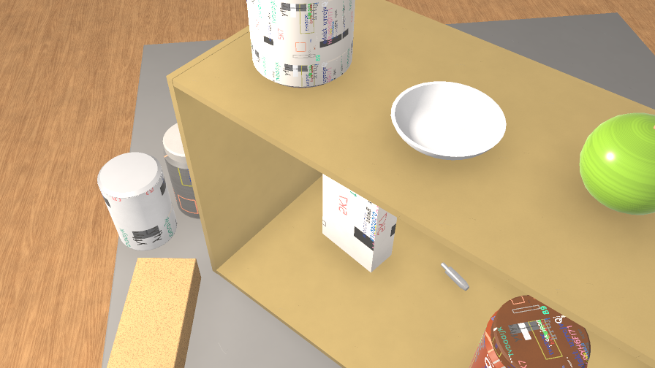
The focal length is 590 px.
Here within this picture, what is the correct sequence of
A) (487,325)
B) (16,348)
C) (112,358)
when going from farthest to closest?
1. (16,348)
2. (112,358)
3. (487,325)

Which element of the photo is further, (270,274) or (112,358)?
(270,274)

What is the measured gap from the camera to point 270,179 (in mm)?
718

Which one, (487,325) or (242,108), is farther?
(487,325)

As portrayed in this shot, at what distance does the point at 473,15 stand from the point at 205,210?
87.40 inches

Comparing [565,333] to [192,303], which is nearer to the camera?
[565,333]

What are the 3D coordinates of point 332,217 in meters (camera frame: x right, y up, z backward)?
(0.006, -0.041, -0.714)

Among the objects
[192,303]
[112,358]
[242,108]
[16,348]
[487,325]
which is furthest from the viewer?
[16,348]

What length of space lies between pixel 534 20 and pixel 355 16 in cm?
67.5

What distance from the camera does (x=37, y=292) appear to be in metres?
1.602

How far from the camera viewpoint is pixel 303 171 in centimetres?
77.7

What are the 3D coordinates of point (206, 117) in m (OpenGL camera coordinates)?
(-0.117, 0.065, -0.565)

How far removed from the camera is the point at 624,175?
1.208 ft

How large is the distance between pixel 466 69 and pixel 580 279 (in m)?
0.223

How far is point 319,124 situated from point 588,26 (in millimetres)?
849

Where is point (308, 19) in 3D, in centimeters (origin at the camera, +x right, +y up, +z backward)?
(-1.5, 12.5, -44.3)

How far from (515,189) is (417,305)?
30.1 centimetres

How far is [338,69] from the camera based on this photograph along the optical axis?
0.493 meters

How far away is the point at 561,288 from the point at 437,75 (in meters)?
0.222

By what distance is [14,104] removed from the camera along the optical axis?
213.6cm

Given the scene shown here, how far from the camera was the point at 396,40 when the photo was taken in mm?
547

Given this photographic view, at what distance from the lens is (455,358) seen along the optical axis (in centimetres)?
64.3

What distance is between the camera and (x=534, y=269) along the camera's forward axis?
1.229ft
